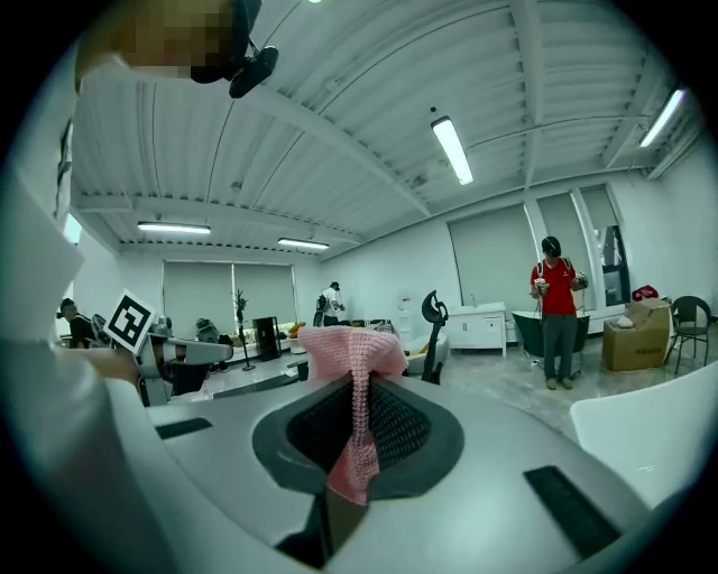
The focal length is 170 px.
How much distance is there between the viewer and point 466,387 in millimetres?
1650

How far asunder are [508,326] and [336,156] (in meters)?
3.525

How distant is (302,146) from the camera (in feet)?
4.735

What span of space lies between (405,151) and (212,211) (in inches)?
110.32

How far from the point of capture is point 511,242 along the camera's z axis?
242.6cm

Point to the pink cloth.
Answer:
(350, 369)

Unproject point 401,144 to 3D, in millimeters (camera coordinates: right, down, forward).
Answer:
(441, -1653, 1587)

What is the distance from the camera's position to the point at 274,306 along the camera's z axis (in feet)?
14.174

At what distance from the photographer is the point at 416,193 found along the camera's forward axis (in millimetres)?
2637

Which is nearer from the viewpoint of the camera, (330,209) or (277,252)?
(330,209)

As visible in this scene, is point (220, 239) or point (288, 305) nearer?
point (220, 239)

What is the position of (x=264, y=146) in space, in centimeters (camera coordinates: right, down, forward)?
(-102.0, -146.3, 130.5)

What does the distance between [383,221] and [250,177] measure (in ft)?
8.931

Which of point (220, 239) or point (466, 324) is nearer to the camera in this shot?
point (466, 324)

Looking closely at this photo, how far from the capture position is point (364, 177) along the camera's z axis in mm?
2149

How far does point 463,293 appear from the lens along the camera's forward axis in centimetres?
300.5

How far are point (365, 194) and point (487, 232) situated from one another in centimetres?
236.9

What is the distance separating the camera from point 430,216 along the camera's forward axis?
3135mm
